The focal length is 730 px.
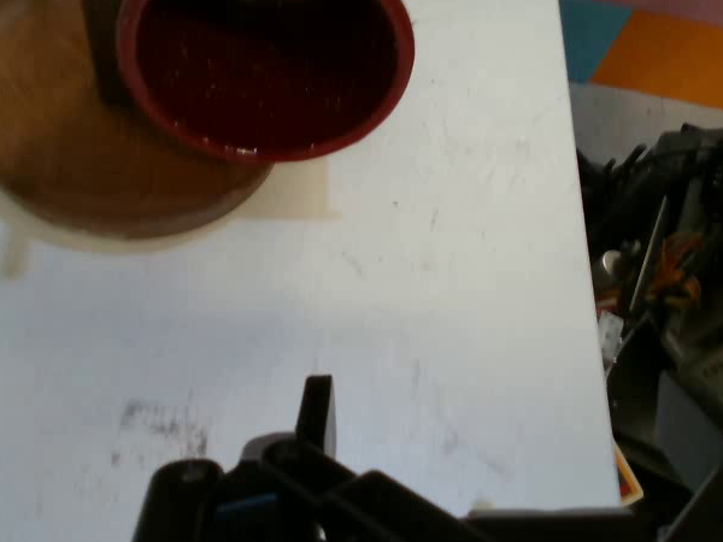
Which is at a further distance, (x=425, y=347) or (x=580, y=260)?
(x=580, y=260)

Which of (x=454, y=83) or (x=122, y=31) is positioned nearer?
(x=122, y=31)

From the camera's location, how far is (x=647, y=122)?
1.164m

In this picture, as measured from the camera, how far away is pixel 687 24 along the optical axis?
3.431ft

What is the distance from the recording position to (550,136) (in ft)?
1.211

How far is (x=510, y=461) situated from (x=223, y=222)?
15.7 centimetres

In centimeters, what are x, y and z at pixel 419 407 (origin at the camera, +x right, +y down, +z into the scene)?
(2.4, 5.6, 29.7)

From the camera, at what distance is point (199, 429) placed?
279mm

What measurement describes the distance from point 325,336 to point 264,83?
10.8cm

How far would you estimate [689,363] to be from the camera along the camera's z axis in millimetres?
662

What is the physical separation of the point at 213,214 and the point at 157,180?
2.7 cm

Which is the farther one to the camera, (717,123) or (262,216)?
(717,123)

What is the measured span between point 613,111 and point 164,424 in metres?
1.052

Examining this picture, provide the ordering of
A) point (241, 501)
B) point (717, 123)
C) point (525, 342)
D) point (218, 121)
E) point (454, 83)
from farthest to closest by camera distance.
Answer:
1. point (717, 123)
2. point (454, 83)
3. point (525, 342)
4. point (218, 121)
5. point (241, 501)

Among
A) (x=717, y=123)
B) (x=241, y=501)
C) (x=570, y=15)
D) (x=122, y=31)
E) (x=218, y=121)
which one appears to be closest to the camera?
(x=241, y=501)

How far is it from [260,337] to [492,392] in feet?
0.324

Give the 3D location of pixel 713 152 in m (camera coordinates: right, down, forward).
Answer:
(0.332, -0.112, 0.692)

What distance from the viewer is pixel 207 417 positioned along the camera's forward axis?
28.2cm

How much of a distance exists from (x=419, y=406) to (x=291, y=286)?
0.244ft

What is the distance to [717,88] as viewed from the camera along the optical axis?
115.6cm

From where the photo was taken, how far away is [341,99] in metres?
0.290

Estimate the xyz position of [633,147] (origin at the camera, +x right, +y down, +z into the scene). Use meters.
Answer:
(0.421, -0.192, 1.136)

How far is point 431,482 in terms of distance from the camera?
28.4 centimetres
